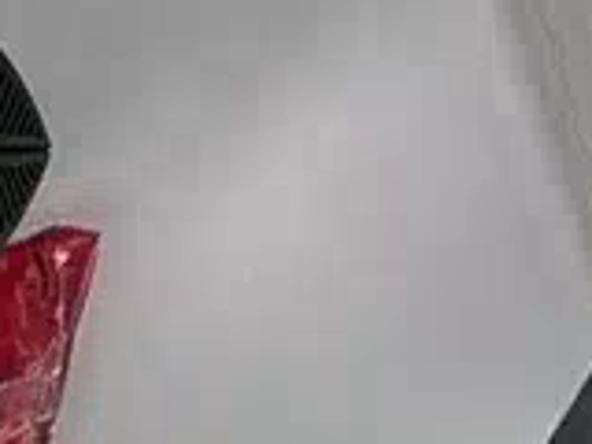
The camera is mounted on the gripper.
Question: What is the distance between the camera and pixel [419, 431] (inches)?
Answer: 16.2

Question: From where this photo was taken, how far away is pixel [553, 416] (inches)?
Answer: 19.7

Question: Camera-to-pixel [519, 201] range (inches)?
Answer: 16.8

